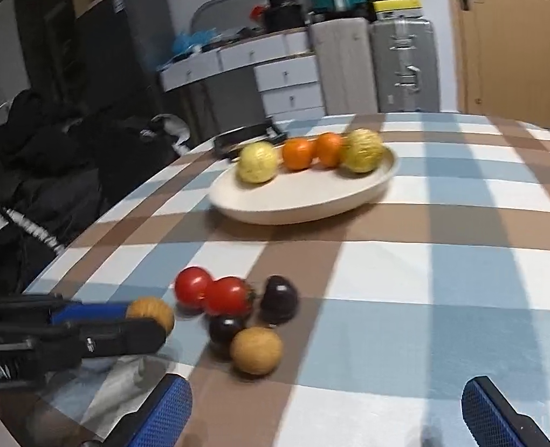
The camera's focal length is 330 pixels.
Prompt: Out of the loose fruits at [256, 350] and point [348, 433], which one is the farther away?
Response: loose fruits at [256, 350]

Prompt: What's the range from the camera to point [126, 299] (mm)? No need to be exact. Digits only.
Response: 260

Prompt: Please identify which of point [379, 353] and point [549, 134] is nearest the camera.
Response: point [379, 353]

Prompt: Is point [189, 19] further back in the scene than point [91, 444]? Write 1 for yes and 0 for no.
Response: 1

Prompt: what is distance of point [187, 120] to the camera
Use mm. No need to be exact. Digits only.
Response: 2251

